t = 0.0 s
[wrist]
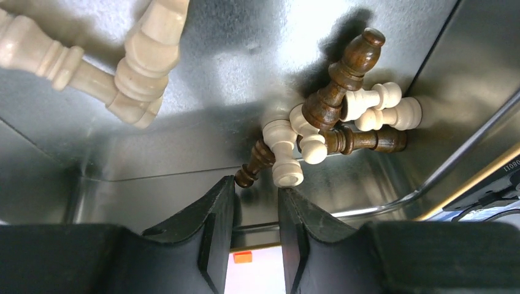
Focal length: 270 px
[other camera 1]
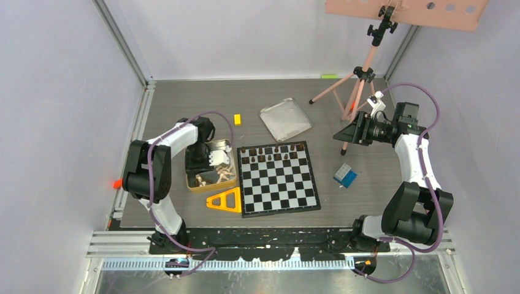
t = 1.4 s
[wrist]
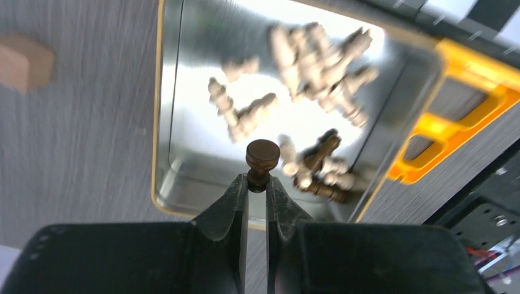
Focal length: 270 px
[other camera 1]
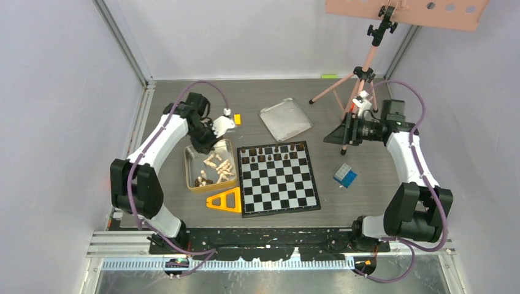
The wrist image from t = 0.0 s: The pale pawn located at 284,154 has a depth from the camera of 5.0 inches.
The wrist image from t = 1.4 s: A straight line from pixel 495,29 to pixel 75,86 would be 13.3 inches long.
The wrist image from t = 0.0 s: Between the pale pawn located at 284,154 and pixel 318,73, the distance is 1.6 inches.
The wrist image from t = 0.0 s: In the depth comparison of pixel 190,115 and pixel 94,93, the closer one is pixel 94,93.
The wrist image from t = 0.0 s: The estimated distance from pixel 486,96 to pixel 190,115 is 4.6 inches.
